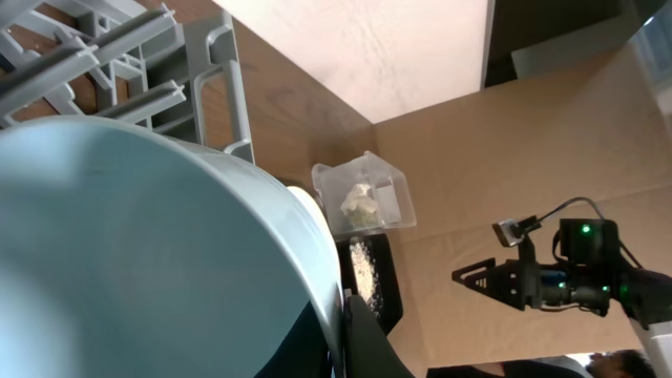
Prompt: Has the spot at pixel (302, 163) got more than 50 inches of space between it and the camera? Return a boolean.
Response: False

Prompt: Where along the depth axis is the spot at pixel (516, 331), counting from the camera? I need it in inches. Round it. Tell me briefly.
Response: The depth of the spot at pixel (516, 331) is 39 inches.

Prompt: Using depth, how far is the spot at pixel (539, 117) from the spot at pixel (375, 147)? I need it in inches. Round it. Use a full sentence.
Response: As the crow flies, the spot at pixel (539, 117) to the spot at pixel (375, 147) is 19 inches.

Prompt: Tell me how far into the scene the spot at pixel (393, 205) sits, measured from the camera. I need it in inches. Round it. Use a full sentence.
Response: The picture puts the spot at pixel (393, 205) at a depth of 33 inches.

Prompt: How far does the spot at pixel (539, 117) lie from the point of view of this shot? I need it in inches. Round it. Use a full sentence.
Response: The distance between the lens and the spot at pixel (539, 117) is 39 inches.

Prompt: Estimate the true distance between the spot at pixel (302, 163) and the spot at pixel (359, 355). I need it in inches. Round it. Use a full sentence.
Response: The straight-line distance between the spot at pixel (302, 163) and the spot at pixel (359, 355) is 20 inches.

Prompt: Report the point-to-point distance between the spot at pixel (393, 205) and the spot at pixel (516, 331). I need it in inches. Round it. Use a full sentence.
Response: The straight-line distance between the spot at pixel (393, 205) and the spot at pixel (516, 331) is 22 inches.

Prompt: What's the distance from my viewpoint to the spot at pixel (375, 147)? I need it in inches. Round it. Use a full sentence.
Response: From where the picture was taken, the spot at pixel (375, 147) is about 43 inches away.

